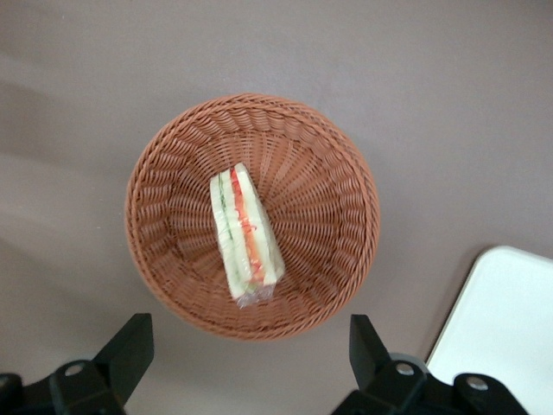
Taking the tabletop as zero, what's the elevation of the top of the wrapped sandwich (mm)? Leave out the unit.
127
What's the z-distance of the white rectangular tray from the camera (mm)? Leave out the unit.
466
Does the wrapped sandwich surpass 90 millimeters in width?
No.
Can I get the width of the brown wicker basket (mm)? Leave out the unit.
289
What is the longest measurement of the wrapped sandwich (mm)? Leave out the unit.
150
